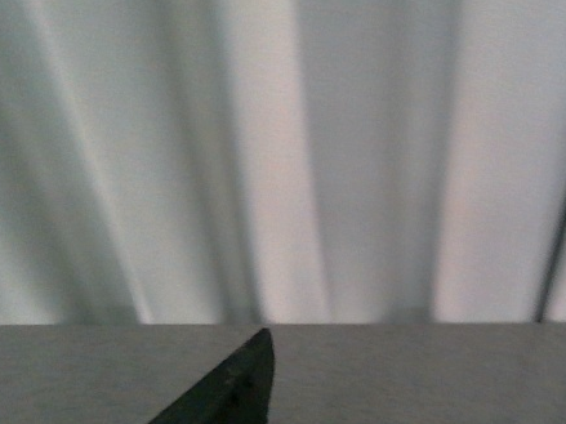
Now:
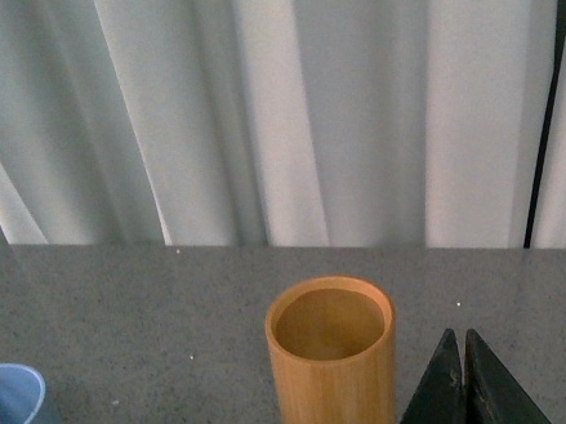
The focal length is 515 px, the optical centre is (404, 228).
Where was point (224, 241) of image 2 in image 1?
[211, 319]
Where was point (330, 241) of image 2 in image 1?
[331, 317]
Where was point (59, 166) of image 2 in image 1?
[14, 242]
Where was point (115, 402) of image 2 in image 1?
out of view
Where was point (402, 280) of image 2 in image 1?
[414, 368]
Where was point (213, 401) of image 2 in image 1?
out of view
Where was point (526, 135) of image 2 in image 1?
[552, 214]
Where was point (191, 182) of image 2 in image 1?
[173, 260]
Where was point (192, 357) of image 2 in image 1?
out of view
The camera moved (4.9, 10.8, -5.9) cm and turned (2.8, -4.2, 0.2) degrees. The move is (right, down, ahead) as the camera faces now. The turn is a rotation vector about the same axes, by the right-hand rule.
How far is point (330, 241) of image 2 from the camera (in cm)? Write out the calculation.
In image 1: (331, 317)
Lens distortion: small
Corrected for the turn = (331, 317) rotated by (-2.8, 4.2, -0.2) degrees = (369, 343)
Disparity in y = 343 - 241 = 102 px
Pixels from centre = 343 - 228 = 115 px
Depth = (focal length · move down - pixels from centre · move ahead) / disparity = (515 · 10.8 - 115 · (-5.9)) / 102 = (5562 - (-678.5)) / 102 = 6240.5 / 102 = 61.2 cm
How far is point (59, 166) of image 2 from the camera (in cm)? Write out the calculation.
In image 1: (14, 242)
Lens distortion: too large to triangulate
Estimated depth ≈ 57.3 cm
